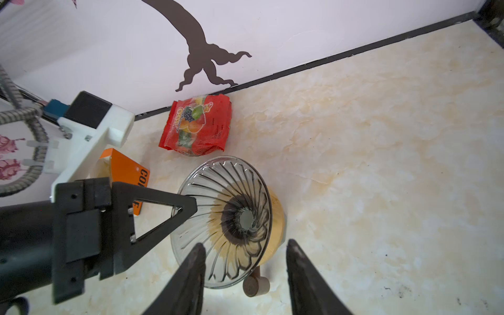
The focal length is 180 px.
If the gripper wants to steer clear of the dripper, which way should it move laterally?
A: left
B: right
-> B
Would the gripper's fingertips need to travel more than 0.8 metres in a straight line to reach the orange box at pixel (127, 175)?
A: Yes
B: No
-> B
Does the red snack bag at pixel (198, 125) lie to the right of the claw here?
A: No
B: Yes
-> A
On the screen, which way vertically is the red snack bag at pixel (198, 125) from the orange box at pixel (127, 175)? Up or down?
A: up
B: down
-> A
